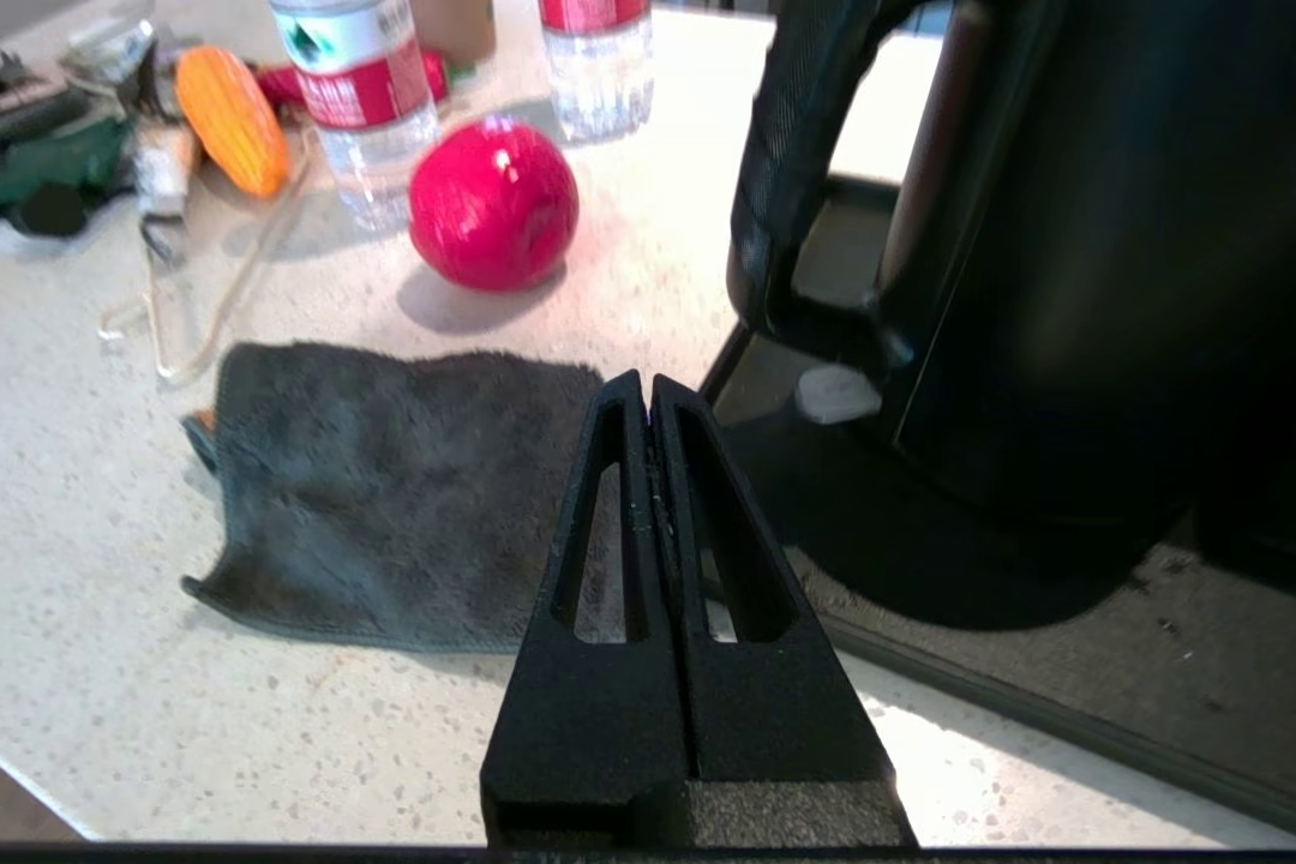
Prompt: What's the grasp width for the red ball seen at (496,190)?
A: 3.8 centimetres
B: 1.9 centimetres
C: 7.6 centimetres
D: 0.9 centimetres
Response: C

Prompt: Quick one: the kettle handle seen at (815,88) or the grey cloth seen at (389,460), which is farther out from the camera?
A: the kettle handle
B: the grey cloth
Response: B

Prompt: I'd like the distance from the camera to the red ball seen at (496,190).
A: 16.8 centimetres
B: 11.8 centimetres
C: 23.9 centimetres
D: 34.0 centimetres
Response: D

